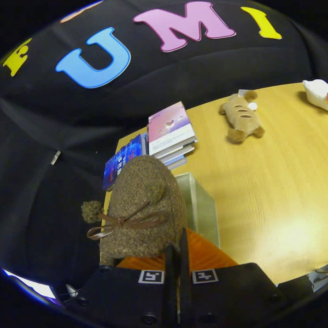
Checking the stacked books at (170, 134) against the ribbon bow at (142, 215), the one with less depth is the ribbon bow.
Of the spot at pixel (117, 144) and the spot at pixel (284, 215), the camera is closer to the spot at pixel (284, 215).
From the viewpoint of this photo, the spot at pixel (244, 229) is 11.4in away.
